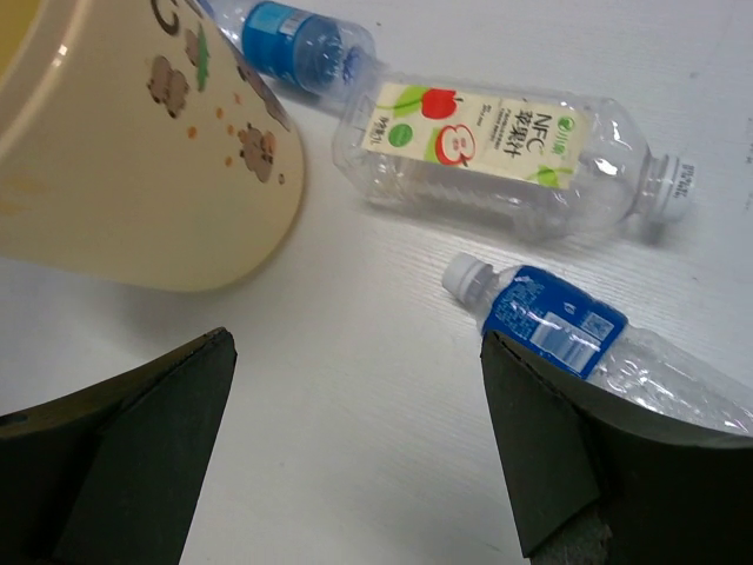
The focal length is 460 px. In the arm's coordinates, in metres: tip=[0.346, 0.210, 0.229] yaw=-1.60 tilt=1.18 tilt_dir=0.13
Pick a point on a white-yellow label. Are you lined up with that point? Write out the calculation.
White-yellow label: pixel (493, 153)
Going straight down, the gripper lands at: (466, 384)
Error right in the image ≈ 0.037 m
Error up in the image ≈ 0.133 m
Image right, in the arm's axes = (cos(yaw), sin(yaw)) = (cos(-1.60), sin(-1.60)) = (-0.029, -1.000)
Image up, in the arm's axes = (-sin(yaw), cos(yaw)) = (1.000, -0.029)
Move = error right × image right + error up × image up = 0.037 × (-0.029, -1.000) + 0.133 × (1.000, -0.029) = (0.132, -0.041) m
Target = tip + move = (0.346, 0.210) + (0.132, -0.041) = (0.478, 0.169) m
Distance to move = √(0.132² + (-0.041)²) = 0.138 m
Lined up (within 0.02 m)? 0.138 ≥ 0.02, so no
